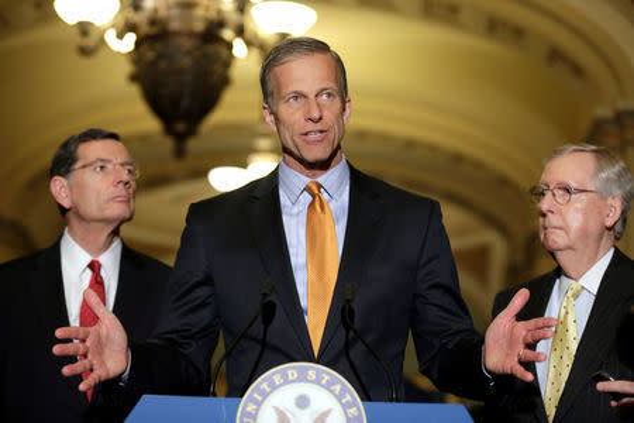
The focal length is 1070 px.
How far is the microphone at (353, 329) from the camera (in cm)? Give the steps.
Edges: (343, 288), (396, 401)
Physical span across the line of sight ≈ 29.1 cm
Apparent span = √((396 − 343)² + (401 − 288)²) = 125 px
Depth = focal length × physical span ÷ apparent span = 1070 × 29.1 ÷ 125 = 249.1 cm
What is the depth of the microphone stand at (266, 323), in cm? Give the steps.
Edges: (267, 299), (246, 391)
Physical span across the line of sight ≈ 23.7 cm
Apparent span = √((267 − 246)² + (391 − 299)²) = 94 px
Depth = focal length × physical span ÷ apparent span = 1070 × 23.7 ÷ 94 = 269.8 cm
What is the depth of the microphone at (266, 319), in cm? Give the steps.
Edges: (273, 285), (243, 392)
Physical span across the line of sight ≈ 25.7 cm
Apparent span = √((273 − 243)² + (392 − 285)²) = 111 px
Depth = focal length × physical span ÷ apparent span = 1070 × 25.7 ÷ 111 = 247.7 cm
